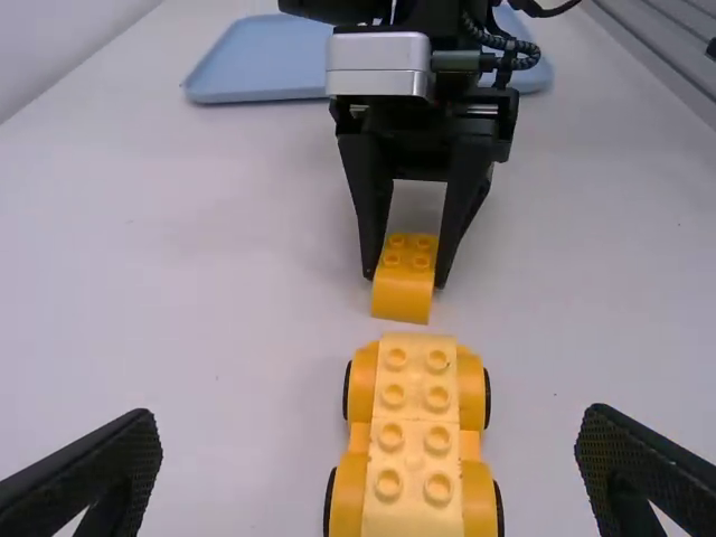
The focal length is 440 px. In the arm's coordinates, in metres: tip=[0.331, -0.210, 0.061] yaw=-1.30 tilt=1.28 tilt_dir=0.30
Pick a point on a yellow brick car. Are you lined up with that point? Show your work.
Yellow brick car: pixel (411, 476)
Where the gripper would land, going straight down: (390, 521)
Gap right in the image ≈ 0.008 m
Gap up in the image ≈ 0.013 m
Image right, in the arm's axes = (cos(yaw), sin(yaw)) = (cos(-1.30), sin(-1.30)) = (0.267, -0.964)
Image up, in the arm's axes = (-sin(yaw), cos(yaw)) = (0.964, 0.267)
Move = gap right * image right + gap up * image up = 0.008 * (0.267, -0.964) + 0.013 * (0.964, 0.267) = (0.015, -0.004) m
Goal = tip + move = (0.331, -0.210) + (0.015, -0.004) = (0.346, -0.214) m
Distance to move = sqrt(0.015^2 + (-0.004)^2) = 0.016 m
Lined up (within 0.02 m)? 0.016 < 0.02, so yes
